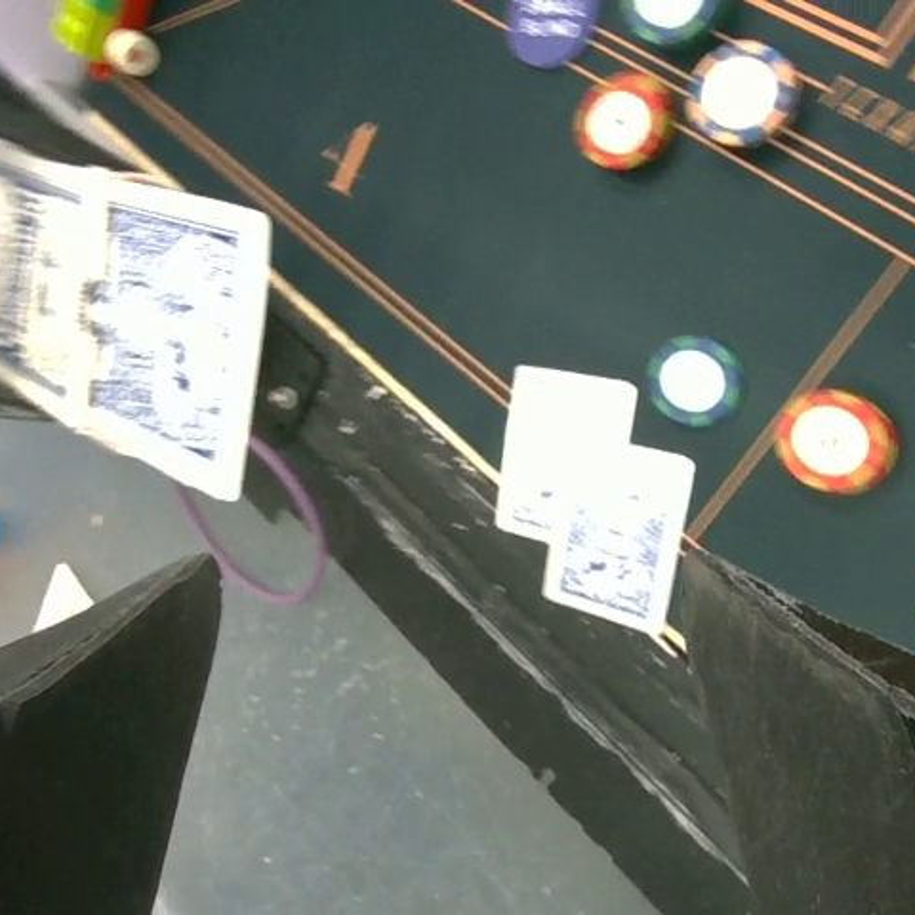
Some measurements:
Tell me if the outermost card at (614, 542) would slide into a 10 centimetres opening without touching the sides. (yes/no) yes
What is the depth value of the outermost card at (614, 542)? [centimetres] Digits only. 41.2
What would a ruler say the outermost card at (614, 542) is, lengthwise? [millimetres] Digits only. 88
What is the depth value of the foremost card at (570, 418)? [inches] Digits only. 16.5
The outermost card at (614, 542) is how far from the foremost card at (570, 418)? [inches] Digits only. 2.6
